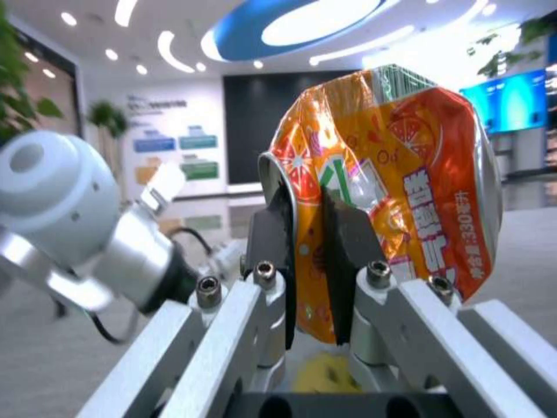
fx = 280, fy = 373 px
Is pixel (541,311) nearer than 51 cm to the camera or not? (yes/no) No.
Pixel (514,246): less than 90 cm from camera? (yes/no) No.
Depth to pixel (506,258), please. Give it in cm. Roughly 171 cm.
